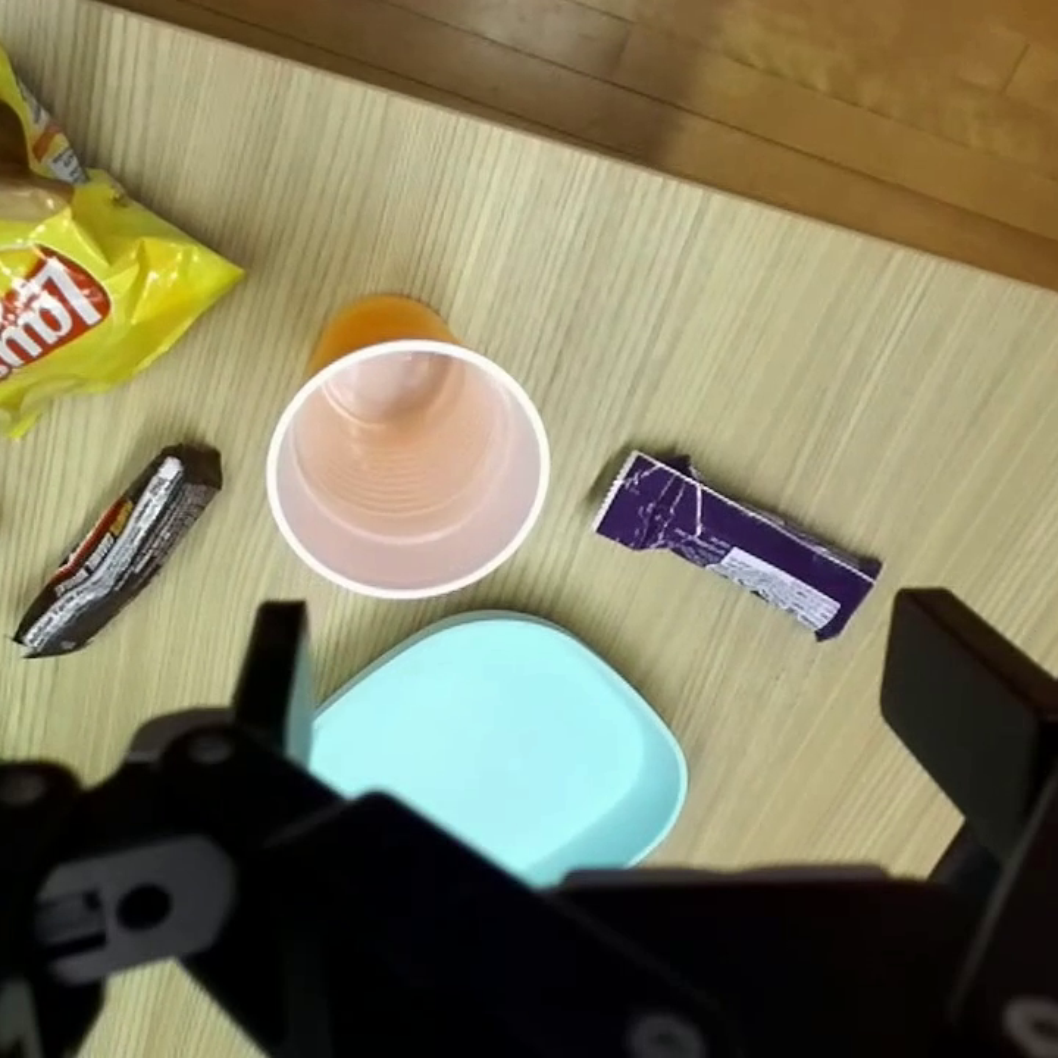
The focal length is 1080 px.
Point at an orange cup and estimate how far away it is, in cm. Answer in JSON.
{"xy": [409, 470], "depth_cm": 42.6}
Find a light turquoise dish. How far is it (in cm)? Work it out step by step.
Position in the image: (498, 735)
Endpoints: (365, 669), (678, 818)
Span in the image = √((678 − 365)² + (818 − 669)²) = 347 px
Physical span ≈ 17.7 cm
Depth = focal length × physical span / span in the image = 1080 × 17.7 / 347 = 55.1 cm
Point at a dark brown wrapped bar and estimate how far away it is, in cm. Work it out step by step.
Position in the image: (122, 551)
Endpoints: (93, 531), (152, 579)
Span in the image = √((152 − 93)² + (579 − 531)²) = 76 px
Physical span ≈ 3.2 cm
Depth = focal length × physical span / span in the image = 1080 × 3.2 / 76 = 45.5 cm
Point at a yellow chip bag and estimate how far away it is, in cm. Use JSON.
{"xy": [13, 265], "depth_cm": 35.8}
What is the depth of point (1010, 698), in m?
0.128
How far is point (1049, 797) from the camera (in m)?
0.097
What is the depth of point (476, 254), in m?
0.432
